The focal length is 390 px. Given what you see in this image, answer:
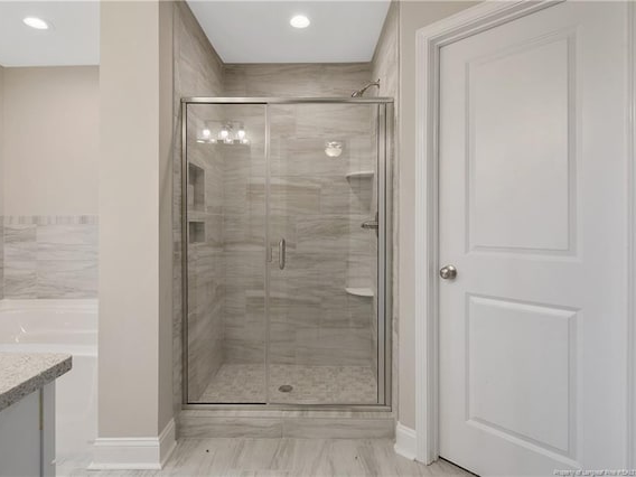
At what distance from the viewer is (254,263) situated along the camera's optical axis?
7.59 ft

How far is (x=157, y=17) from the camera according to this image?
1836 mm

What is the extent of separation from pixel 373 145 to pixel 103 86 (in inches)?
54.8

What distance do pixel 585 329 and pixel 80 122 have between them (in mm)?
3342

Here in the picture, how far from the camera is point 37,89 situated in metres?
2.93

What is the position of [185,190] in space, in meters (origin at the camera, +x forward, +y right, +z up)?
(2.15, -0.73, 0.26)

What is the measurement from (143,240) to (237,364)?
0.99 m

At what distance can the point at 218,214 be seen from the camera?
2289 millimetres

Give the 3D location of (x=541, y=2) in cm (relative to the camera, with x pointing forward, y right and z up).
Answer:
(151, 85, 90)

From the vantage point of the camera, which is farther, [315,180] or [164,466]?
[315,180]

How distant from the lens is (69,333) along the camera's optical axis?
280 cm

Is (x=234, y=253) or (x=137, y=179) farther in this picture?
(x=234, y=253)

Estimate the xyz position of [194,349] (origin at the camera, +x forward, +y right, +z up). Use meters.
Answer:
(2.26, -0.71, -0.64)

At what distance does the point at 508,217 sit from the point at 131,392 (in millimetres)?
1874

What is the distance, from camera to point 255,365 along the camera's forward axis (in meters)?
2.33

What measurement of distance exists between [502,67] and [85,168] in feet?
9.26

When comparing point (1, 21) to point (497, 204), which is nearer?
point (497, 204)

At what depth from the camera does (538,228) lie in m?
1.56

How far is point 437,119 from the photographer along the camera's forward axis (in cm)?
184

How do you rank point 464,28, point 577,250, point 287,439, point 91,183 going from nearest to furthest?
point 577,250, point 464,28, point 287,439, point 91,183

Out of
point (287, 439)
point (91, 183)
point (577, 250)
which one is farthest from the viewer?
point (91, 183)

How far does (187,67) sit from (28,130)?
1.56 metres

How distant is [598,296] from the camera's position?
4.58 feet
